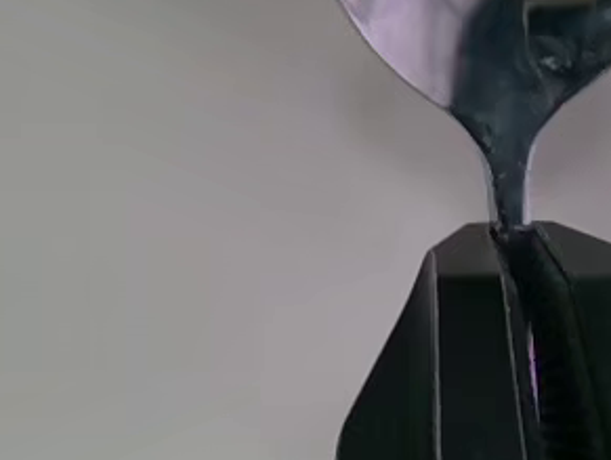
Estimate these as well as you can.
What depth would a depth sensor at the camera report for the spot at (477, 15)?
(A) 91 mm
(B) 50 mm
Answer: (A) 91 mm
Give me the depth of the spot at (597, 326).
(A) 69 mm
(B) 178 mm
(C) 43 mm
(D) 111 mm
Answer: (A) 69 mm
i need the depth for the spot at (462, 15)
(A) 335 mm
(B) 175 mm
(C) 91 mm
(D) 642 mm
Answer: (C) 91 mm
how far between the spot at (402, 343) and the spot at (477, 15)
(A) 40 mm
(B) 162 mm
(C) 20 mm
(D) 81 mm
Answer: (A) 40 mm
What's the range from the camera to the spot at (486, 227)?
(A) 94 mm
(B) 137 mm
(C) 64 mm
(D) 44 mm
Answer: (A) 94 mm
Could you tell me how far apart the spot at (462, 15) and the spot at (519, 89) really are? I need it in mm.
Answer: 11 mm.
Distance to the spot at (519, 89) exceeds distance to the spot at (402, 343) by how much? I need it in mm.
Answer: 20 mm.
